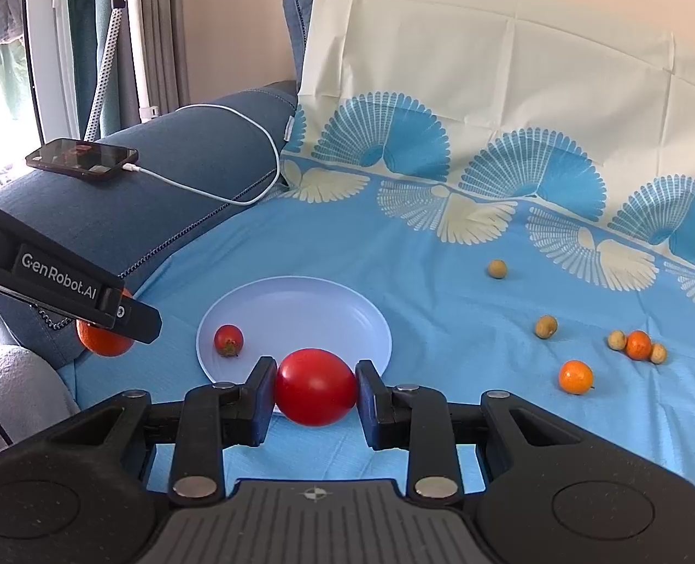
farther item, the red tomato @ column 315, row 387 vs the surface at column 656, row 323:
The surface at column 656, row 323.
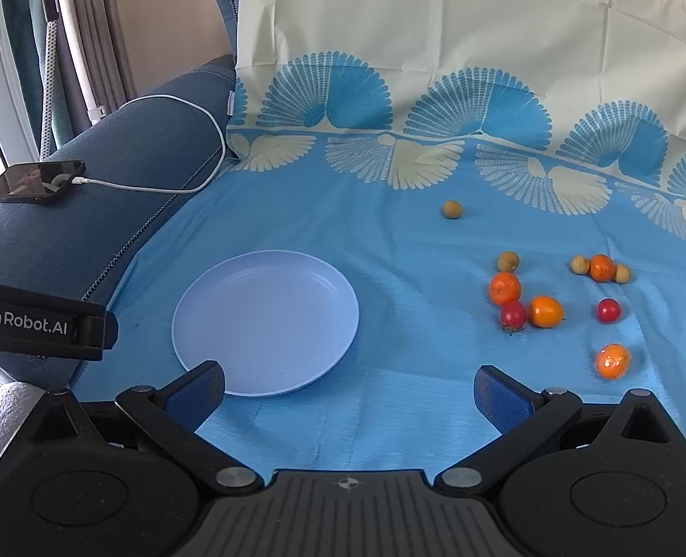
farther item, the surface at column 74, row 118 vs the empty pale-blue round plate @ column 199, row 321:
The surface at column 74, row 118.
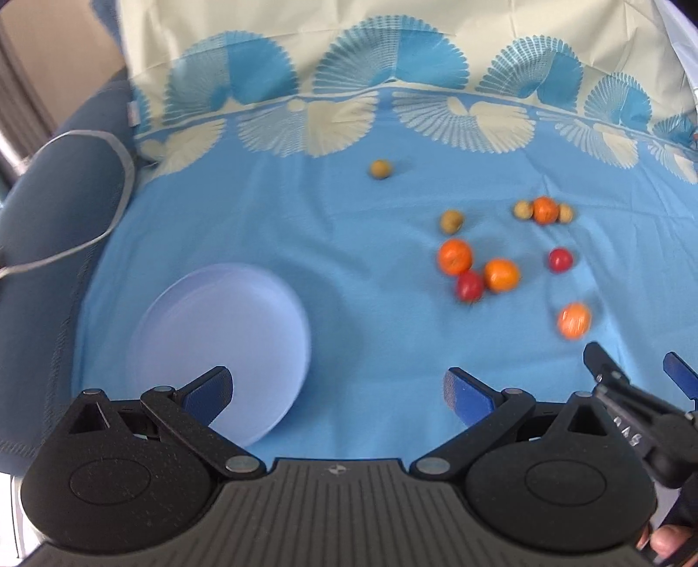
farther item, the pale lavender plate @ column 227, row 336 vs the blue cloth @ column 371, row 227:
The blue cloth.
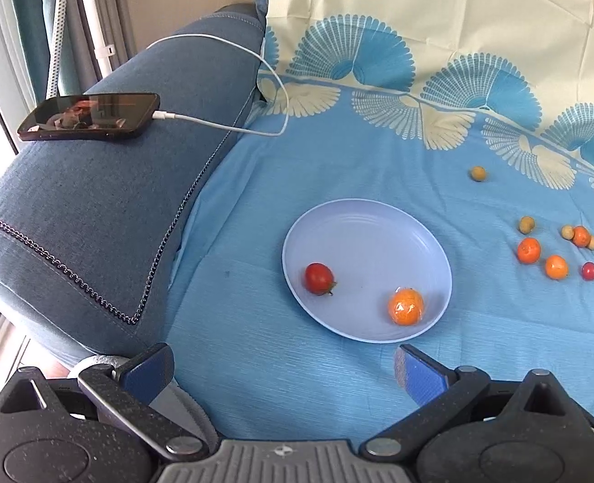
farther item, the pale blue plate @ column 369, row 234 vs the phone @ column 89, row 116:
The pale blue plate.
